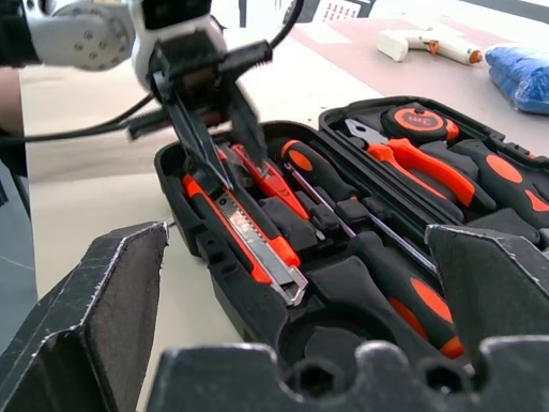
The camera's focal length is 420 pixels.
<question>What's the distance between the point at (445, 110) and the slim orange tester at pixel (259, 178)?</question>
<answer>21.5 cm</answer>
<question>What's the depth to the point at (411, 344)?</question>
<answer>20.3 cm</answer>
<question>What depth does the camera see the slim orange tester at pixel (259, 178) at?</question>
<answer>30.5 cm</answer>
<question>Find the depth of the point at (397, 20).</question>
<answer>81.6 cm</answer>
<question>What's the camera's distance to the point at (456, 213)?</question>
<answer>28.3 cm</answer>
